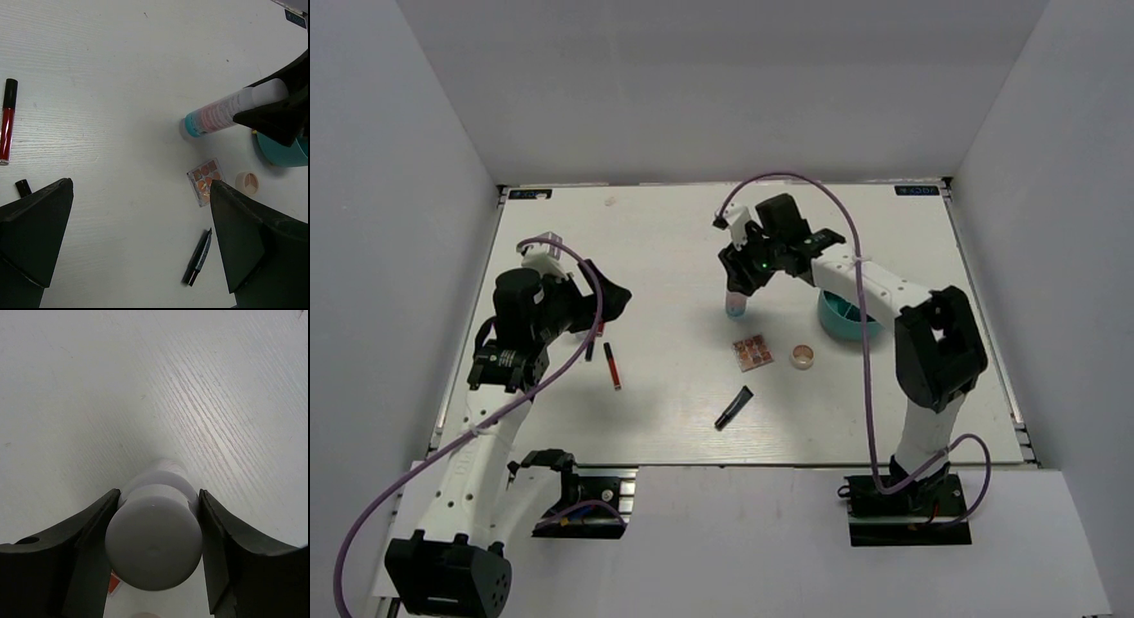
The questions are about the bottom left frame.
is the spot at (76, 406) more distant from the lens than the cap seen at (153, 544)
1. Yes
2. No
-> 1. Yes
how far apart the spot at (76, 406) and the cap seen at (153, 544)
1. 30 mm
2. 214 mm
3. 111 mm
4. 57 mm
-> 2. 214 mm
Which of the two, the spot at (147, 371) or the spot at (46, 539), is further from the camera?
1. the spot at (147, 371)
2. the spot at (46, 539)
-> 1. the spot at (147, 371)
